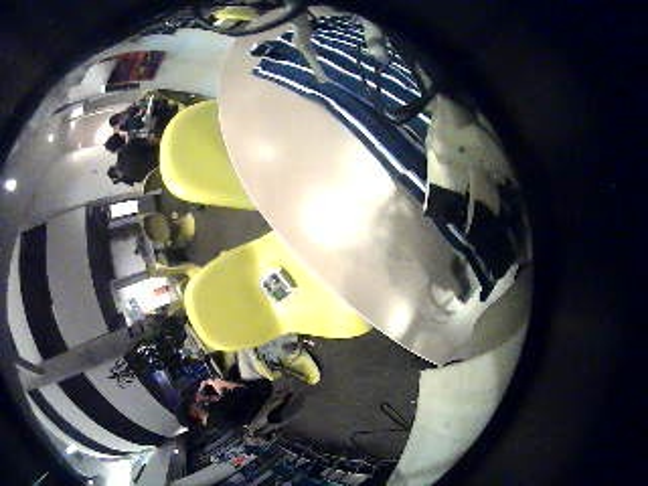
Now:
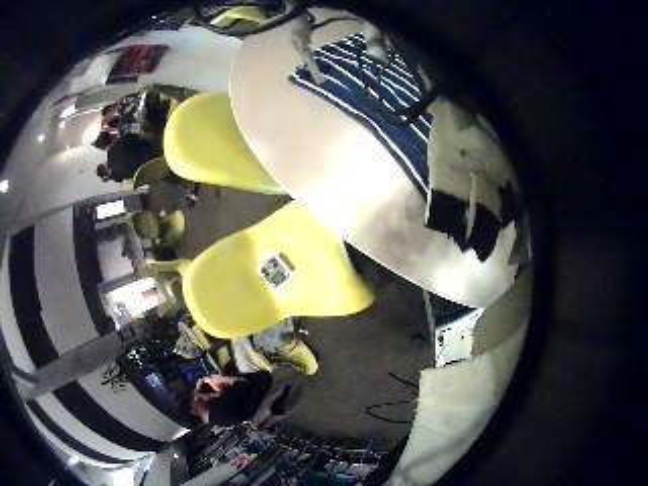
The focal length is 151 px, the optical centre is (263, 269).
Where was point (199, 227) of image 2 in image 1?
[209, 231]
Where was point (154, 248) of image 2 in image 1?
[166, 249]
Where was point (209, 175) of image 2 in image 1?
[203, 193]
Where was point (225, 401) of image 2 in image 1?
[225, 406]
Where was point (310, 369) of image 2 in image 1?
[312, 379]
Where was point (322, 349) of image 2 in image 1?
[325, 361]
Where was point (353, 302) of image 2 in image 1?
[353, 326]
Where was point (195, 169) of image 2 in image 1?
[189, 189]
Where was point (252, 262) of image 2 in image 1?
[254, 276]
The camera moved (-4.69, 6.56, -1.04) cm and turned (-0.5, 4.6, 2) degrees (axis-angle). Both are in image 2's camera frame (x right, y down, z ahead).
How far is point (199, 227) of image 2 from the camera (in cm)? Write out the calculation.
Same point in image 1: (209, 231)
Lens distortion: small
With the camera's turn undone = (209, 231) rotated by (0.5, -4.6, -2) degrees = (193, 230)
Parallax in x = 193 − 199 = -6 px, too small to triangulate
Estimated depth ≈ 205.3 cm
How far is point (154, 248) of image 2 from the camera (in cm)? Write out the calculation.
Same point in image 1: (166, 249)
Lens distortion: too large to triangulate
Estimated depth ≈ 271.5 cm
